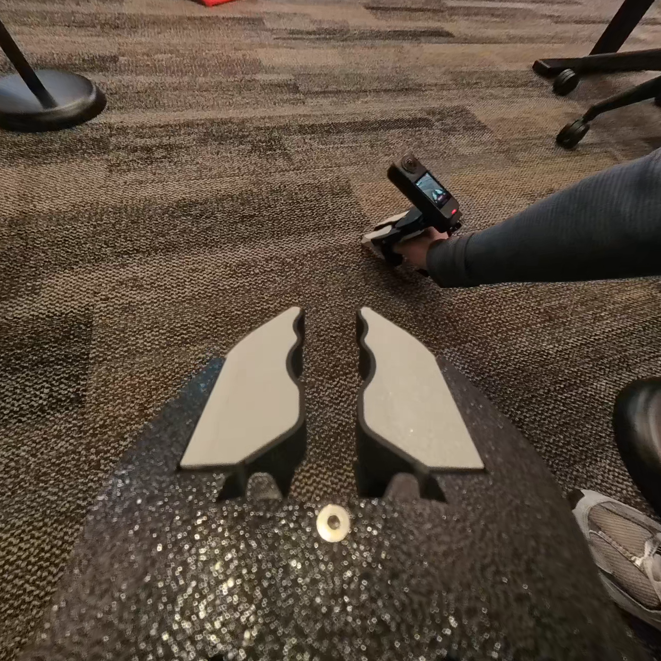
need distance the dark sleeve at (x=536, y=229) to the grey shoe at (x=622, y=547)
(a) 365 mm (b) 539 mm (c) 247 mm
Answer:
(a) 365 mm
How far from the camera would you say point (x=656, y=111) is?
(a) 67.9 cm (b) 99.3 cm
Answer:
(b) 99.3 cm
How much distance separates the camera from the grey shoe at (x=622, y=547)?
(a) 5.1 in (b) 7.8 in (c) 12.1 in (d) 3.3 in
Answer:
(c) 12.1 in
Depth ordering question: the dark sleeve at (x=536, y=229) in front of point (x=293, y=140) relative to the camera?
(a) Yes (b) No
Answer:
(a) Yes
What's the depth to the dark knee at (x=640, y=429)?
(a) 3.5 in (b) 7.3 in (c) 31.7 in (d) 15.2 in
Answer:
(d) 15.2 in
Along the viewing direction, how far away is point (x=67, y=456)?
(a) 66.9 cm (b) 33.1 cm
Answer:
(b) 33.1 cm
